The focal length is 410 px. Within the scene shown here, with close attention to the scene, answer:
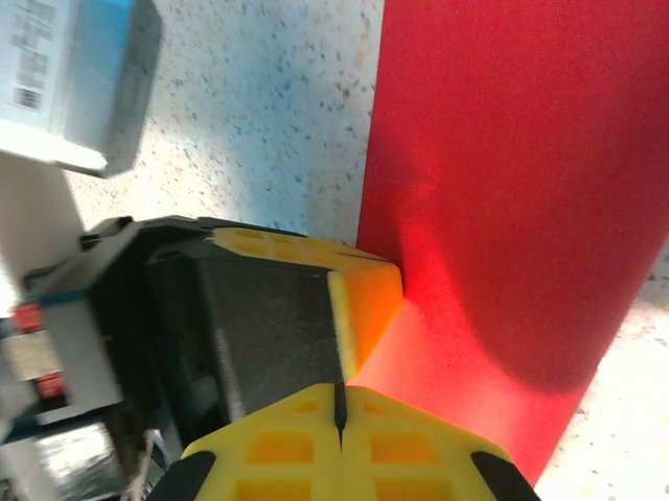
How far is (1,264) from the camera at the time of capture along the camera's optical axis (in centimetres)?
8.7

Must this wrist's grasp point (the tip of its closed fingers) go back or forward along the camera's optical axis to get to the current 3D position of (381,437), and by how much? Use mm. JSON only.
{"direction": "back", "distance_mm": 24}

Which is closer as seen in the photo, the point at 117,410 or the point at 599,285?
the point at 117,410

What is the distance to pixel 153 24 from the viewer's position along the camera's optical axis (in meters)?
0.096

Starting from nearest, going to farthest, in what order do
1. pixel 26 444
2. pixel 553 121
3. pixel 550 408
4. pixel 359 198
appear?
pixel 26 444 < pixel 553 121 < pixel 550 408 < pixel 359 198

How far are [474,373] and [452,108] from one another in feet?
0.276

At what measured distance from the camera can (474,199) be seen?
0.388 ft

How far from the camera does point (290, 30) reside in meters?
0.145

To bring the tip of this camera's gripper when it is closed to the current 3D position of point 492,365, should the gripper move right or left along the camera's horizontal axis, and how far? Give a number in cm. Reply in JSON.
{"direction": "right", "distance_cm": 4.9}

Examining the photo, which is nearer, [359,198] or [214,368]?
[214,368]

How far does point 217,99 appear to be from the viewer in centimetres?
18.4

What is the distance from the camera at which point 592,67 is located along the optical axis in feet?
0.298

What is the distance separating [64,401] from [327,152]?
109mm

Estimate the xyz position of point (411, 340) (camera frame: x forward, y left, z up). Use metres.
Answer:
(0.149, -0.027, -0.031)

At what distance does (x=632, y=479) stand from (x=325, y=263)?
0.103 m

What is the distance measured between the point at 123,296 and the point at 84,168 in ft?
0.097

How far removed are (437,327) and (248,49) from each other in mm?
129

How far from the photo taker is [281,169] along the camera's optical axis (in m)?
0.169

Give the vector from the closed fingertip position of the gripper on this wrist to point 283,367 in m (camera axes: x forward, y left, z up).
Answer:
(0.019, 0.016, 0.004)

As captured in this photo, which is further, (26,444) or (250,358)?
(250,358)

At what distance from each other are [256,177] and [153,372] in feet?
0.327

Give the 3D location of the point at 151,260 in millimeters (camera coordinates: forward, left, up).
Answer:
(103, 47, -1)

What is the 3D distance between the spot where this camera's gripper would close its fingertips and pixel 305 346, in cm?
2.3

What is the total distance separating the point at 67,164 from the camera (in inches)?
3.44

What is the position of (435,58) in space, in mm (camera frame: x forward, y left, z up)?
(114, -28, 55)

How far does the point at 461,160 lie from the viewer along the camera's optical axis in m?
0.117

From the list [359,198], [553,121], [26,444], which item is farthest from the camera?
[359,198]
